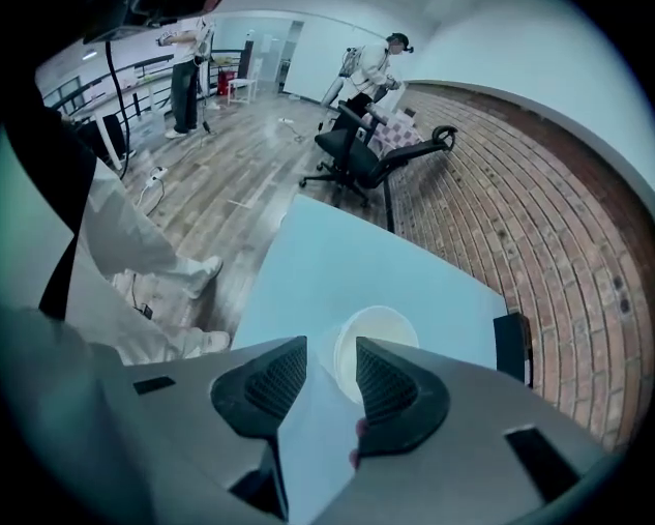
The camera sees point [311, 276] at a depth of 0.24 m.
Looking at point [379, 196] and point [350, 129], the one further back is point [379, 196].
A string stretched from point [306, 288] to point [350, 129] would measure 1.04 m.
